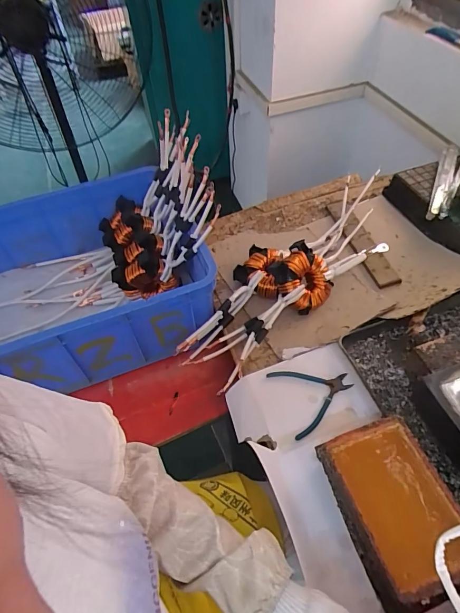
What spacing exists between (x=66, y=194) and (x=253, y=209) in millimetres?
475

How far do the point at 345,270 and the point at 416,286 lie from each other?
0.151 meters

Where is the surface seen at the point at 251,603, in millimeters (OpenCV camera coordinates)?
(21, 291, 372)

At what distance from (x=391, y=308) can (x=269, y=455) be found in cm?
38.4

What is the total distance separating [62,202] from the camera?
37.40 inches

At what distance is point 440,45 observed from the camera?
1119 mm

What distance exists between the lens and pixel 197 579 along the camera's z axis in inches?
15.63

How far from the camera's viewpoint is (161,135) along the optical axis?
767 mm

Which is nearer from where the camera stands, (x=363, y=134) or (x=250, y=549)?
(x=250, y=549)

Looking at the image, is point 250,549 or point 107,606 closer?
point 107,606

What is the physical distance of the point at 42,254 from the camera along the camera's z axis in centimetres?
100.3

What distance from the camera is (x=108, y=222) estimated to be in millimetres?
945

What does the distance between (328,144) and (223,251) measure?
791 millimetres

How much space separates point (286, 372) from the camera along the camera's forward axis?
27.55 inches

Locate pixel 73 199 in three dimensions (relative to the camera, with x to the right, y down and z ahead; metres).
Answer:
(-0.387, -0.264, 0.940)

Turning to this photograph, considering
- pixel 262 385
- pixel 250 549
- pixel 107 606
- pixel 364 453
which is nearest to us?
pixel 107 606

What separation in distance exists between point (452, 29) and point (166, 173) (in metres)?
0.985

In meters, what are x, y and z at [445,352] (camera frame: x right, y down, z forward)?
(0.358, 0.076, 0.632)

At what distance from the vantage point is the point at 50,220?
97.2 centimetres

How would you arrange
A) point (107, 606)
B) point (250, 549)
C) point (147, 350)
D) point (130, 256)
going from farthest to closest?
point (130, 256) > point (147, 350) > point (250, 549) > point (107, 606)

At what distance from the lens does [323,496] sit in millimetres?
577

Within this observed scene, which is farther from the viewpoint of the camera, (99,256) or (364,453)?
(99,256)

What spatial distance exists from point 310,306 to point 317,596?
498 mm
